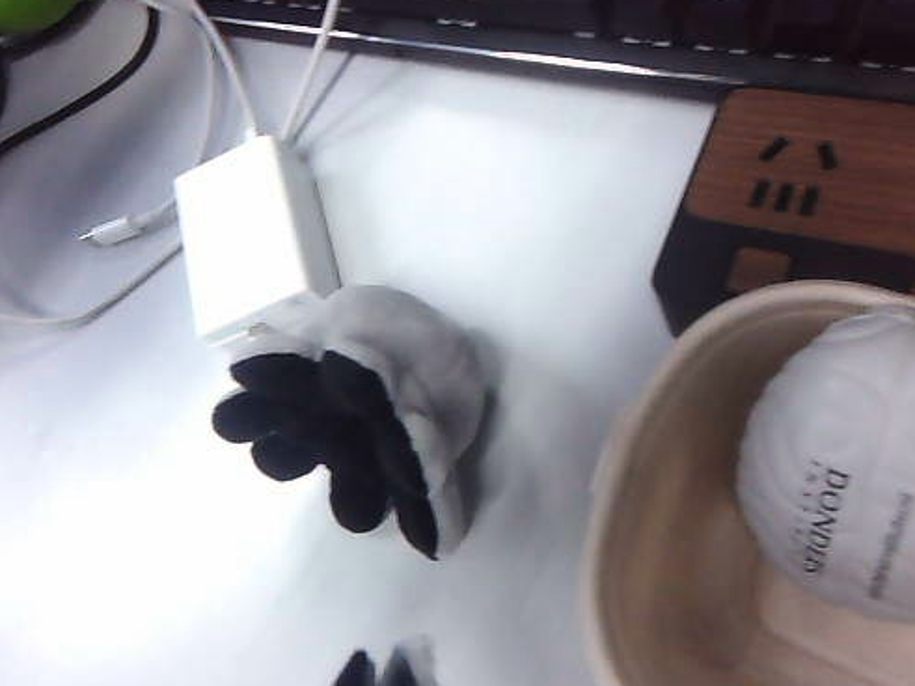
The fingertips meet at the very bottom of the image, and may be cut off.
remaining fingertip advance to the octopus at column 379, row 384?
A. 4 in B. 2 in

A

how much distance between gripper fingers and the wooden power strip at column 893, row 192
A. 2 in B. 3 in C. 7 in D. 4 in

C

